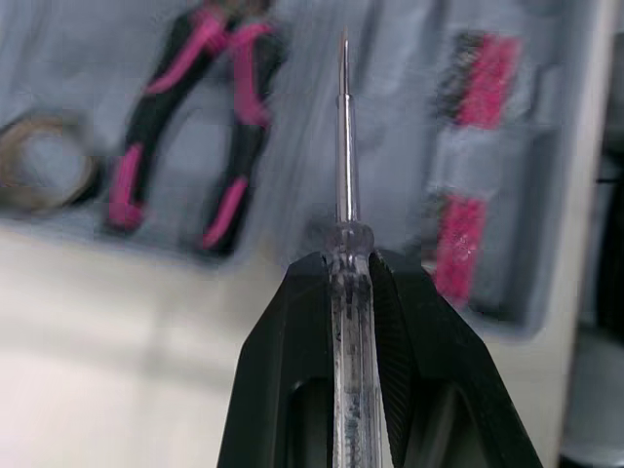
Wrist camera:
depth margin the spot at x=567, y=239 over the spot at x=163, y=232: 26 millimeters
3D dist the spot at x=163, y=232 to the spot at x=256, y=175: 46 millimeters
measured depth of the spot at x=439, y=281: 166 millimeters
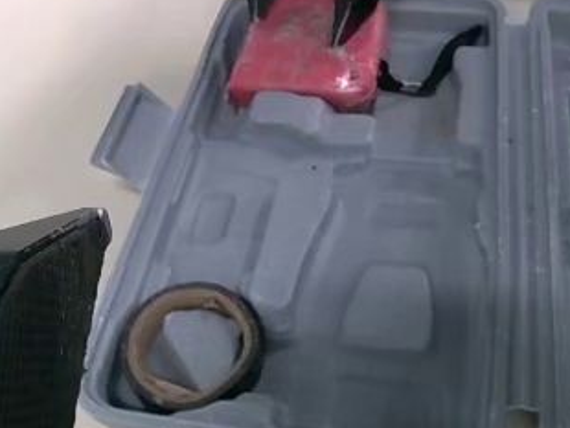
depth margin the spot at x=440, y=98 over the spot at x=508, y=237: 49 millimeters
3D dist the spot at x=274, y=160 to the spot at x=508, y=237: 86 millimeters
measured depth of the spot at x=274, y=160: 263 millimeters
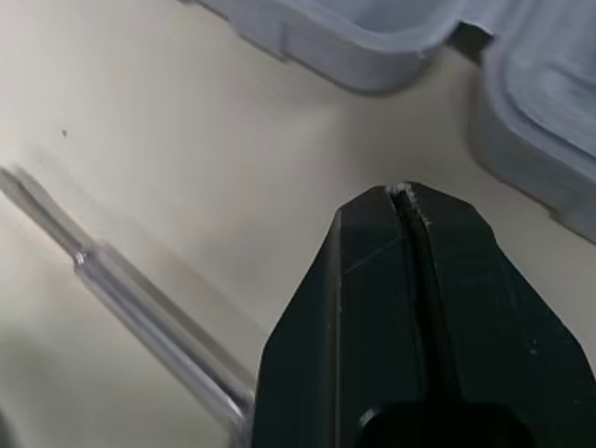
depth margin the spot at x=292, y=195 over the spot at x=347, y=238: 47 millimeters
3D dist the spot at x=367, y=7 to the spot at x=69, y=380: 93 millimeters
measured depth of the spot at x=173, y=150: 125 millimeters
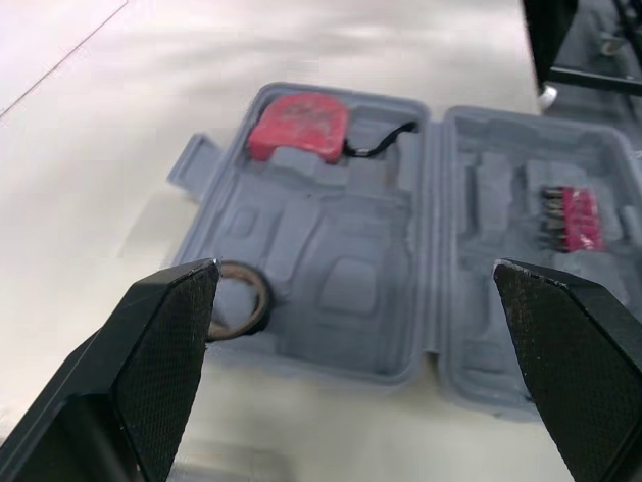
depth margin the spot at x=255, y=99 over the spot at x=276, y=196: 42 millimeters
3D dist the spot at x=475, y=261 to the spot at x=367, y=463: 111 millimeters
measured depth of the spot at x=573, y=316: 71 millimeters
